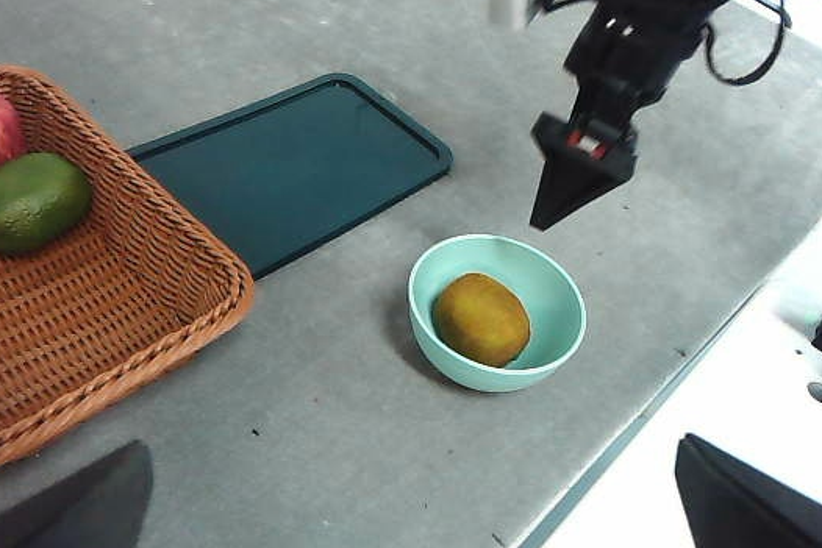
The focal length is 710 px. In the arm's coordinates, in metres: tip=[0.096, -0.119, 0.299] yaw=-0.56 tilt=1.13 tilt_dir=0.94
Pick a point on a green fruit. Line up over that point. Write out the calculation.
Green fruit: pixel (25, 202)
Spot straight below the gripper: below the picture
Offset right in the picture ≈ -0.214 m
Offset up in the picture ≈ 0.283 m
Picture right, in the arm's axes = (cos(yaw), sin(yaw)) = (cos(-0.56), sin(-0.56)) = (0.847, -0.531)
Picture up, in the arm's axes = (-sin(yaw), cos(yaw)) = (0.531, 0.847)
Move = offset right × picture right + offset up × picture up = -0.214 × (0.847, -0.531) + 0.283 × (0.531, 0.847) = (-0.031, 0.353) m
Goal = tip + move = (0.096, -0.119) + (-0.031, 0.353) = (0.065, 0.234) m
Distance to move = √((-0.031)² + 0.353²) = 0.354 m
Lined up before moving (within 0.02 m)? 0.354 ≥ 0.02, so no
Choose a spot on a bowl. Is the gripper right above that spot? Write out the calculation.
Bowl: pixel (560, 295)
Spot straight below the gripper: below the picture
Offset right in the picture ≈ 0.137 m
Offset up in the picture ≈ 0.276 m
Picture right, in the arm's axes = (cos(yaw), sin(yaw)) = (cos(-0.56), sin(-0.56)) = (0.847, -0.531)
Picture up, in the arm's axes = (-sin(yaw), cos(yaw)) = (0.531, 0.847)
Move = offset right × picture right + offset up × picture up = 0.137 × (0.847, -0.531) + 0.276 × (0.531, 0.847) = (0.263, 0.161) m
Goal = tip + move = (0.096, -0.119) + (0.263, 0.161) = (0.359, 0.042) m
Distance to move = √(0.263² + 0.161²) = 0.308 m
Lined up (within 0.02 m)? 0.308 ≥ 0.02, so no
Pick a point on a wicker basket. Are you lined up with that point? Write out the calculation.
Wicker basket: pixel (110, 302)
Spot straight below the gripper: below the picture
Offset right in the picture ≈ -0.163 m
Offset up in the picture ≈ 0.250 m
Picture right, in the arm's axes = (cos(yaw), sin(yaw)) = (cos(-0.56), sin(-0.56)) = (0.847, -0.531)
Picture up, in the arm's axes = (-sin(yaw), cos(yaw)) = (0.531, 0.847)
Move = offset right × picture right + offset up × picture up = -0.163 × (0.847, -0.531) + 0.250 × (0.531, 0.847) = (-0.005, 0.298) m
Goal = tip + move = (0.096, -0.119) + (-0.005, 0.298) = (0.091, 0.179) m
Distance to move = √((-0.005)² + 0.298²) = 0.298 m
Lined up (within 0.02 m)? 0.298 ≥ 0.02, so no
